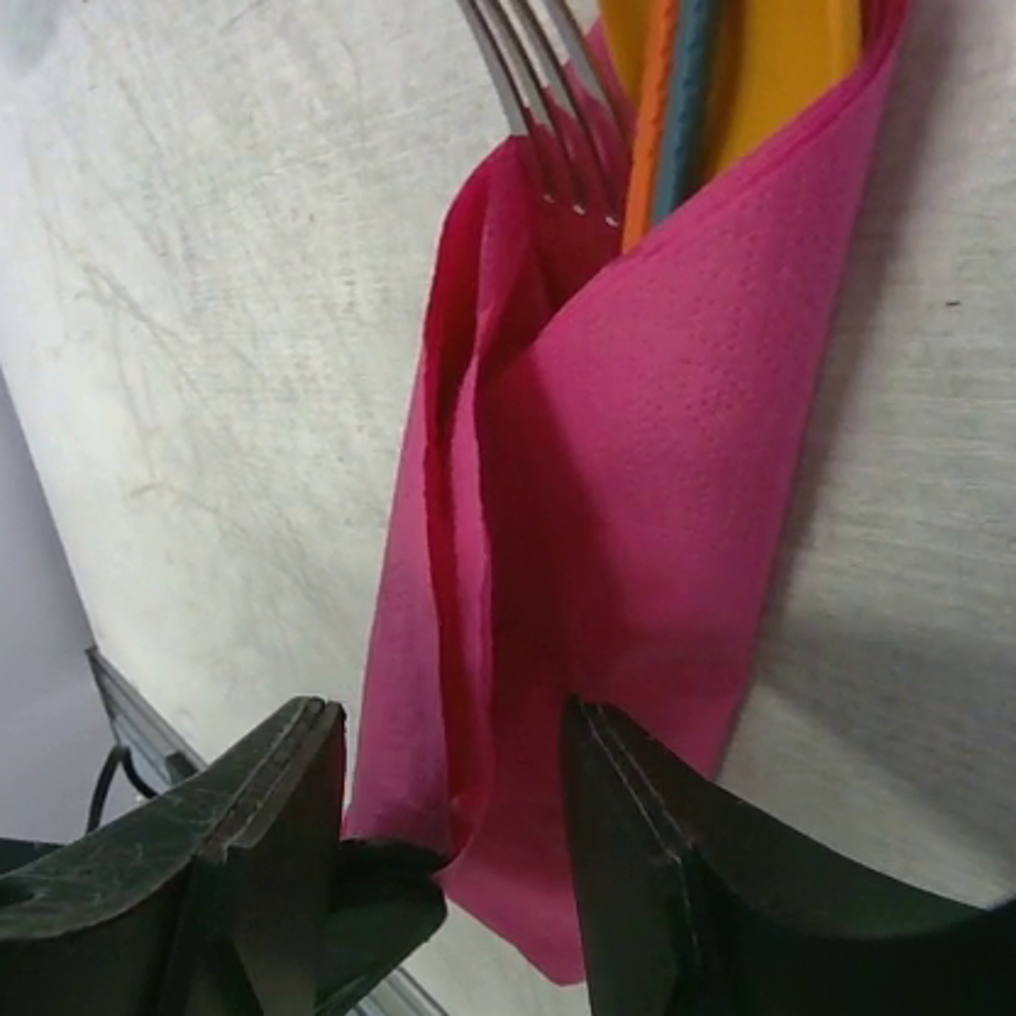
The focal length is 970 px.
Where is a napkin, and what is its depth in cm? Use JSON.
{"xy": [609, 409], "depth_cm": 13.5}
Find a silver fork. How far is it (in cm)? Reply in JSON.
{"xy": [543, 111], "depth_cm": 14.3}
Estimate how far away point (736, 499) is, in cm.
13.2
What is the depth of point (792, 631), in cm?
14.5
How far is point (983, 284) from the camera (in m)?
0.104
